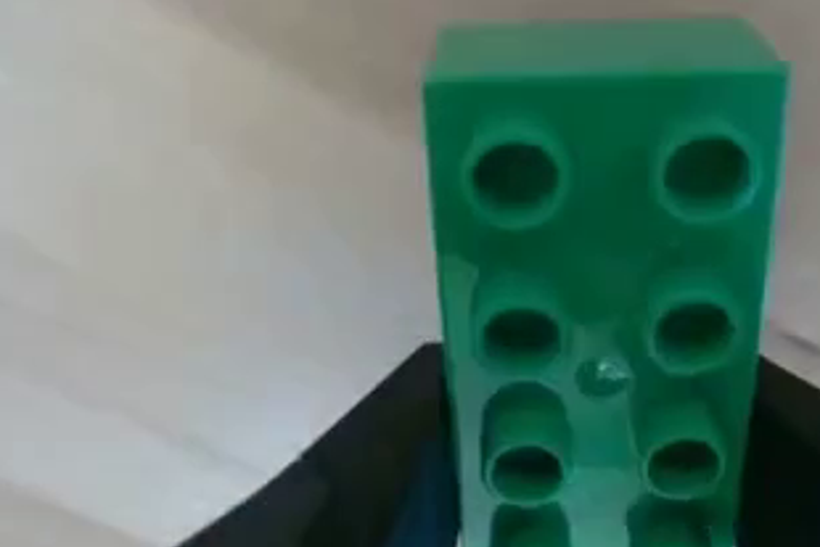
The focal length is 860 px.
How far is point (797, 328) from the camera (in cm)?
11.7
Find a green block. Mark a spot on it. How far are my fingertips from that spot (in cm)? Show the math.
Where the fingertips would meet: pixel (601, 379), depth ≈ 10.9 cm
Green block: pixel (601, 215), depth ≈ 7.5 cm
Ahead = object depth − fingertip depth = 7.5 − 10.9 = -3.4 cm
Right of the fingertips ≈ -0.3 cm
Down from the fingertips ≈ -2.0 cm
Distance = √(ahead² + right² + down²) = √((-3.4)² + (-0.3)² + (-2.0)²) = 4.0 cm
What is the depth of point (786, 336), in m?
0.118
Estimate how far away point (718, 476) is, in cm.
8.4
